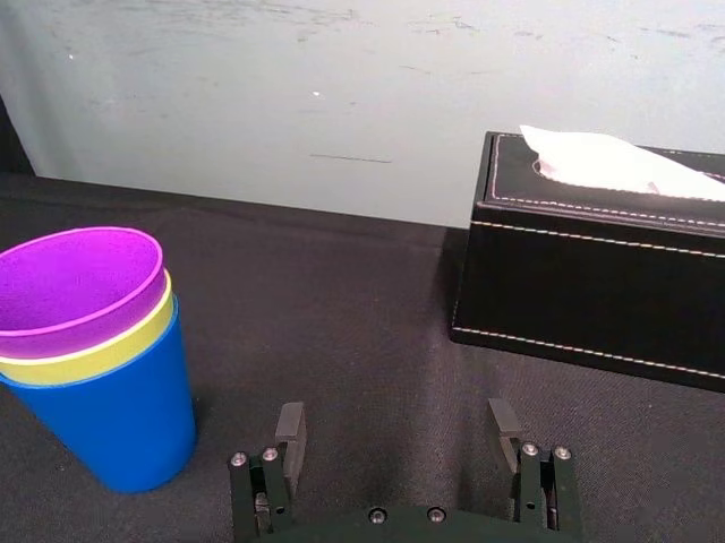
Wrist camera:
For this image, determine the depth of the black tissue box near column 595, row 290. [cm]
23.4 cm
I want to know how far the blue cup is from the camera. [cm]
15.6 cm
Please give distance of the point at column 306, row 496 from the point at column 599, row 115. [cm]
55.7 cm
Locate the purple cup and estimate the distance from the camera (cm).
column 77, row 281, 18.2 cm
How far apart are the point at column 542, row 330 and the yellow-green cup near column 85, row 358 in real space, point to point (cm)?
22.4 cm
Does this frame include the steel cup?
no
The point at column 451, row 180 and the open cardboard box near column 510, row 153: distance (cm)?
not in frame
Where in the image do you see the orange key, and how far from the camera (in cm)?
not in this picture
